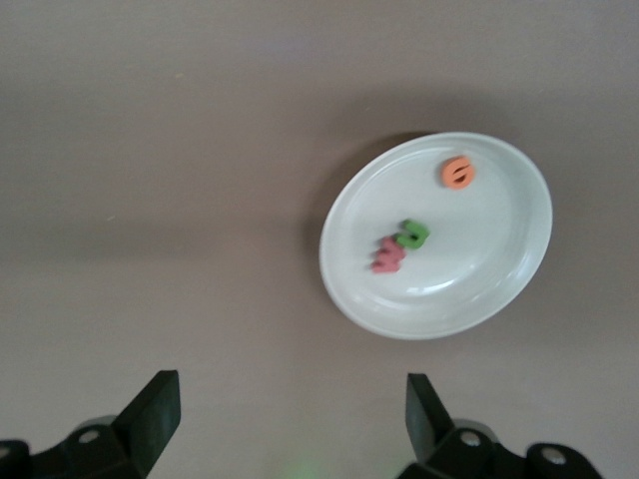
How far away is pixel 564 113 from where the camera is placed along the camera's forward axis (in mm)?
306

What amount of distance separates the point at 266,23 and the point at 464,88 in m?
0.153

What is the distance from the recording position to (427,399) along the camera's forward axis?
0.125m

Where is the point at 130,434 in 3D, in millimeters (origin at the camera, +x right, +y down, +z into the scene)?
(-57, 57, 113)

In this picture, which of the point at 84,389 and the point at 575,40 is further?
the point at 84,389

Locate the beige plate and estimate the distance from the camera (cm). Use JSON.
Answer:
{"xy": [499, 270], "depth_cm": 36.3}

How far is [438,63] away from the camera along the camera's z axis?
283 millimetres

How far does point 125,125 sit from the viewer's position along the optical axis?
288 mm

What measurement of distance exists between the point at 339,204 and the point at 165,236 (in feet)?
0.505

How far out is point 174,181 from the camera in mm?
311

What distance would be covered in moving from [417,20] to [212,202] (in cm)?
20.7

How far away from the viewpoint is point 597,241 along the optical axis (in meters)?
0.367

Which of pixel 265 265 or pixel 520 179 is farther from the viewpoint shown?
pixel 265 265

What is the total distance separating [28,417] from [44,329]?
0.135 m

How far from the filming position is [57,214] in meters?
0.317

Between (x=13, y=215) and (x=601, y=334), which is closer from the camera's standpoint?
(x=13, y=215)

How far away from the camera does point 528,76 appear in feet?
0.955

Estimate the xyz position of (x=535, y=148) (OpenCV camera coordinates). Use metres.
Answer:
(0.177, -0.077, 0.319)
